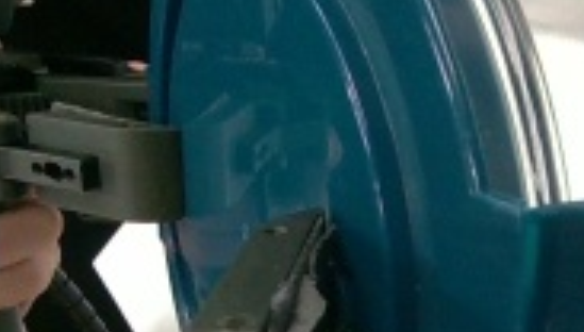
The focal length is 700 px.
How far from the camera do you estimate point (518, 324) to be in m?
0.065

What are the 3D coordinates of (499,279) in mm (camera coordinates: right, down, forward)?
(21, 11, 67)

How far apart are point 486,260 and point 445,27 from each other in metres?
0.025

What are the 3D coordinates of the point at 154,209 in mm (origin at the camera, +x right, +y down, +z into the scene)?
(-33, 11, 186)

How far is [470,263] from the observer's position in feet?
0.233

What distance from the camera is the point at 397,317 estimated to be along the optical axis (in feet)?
0.269

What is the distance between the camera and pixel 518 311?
0.213 feet

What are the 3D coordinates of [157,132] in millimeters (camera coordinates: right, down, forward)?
(-31, -8, 181)

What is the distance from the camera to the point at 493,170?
0.069 meters

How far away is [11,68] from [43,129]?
6.5 centimetres

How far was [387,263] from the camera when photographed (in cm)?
8.2

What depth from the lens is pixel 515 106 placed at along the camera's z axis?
0.238ft

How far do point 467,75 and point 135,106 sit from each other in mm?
181

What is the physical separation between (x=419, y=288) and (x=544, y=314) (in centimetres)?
1.9

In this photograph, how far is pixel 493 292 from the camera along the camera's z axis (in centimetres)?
6.8

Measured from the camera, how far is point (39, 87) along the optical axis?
0.245m

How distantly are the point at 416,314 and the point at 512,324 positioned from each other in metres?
0.018
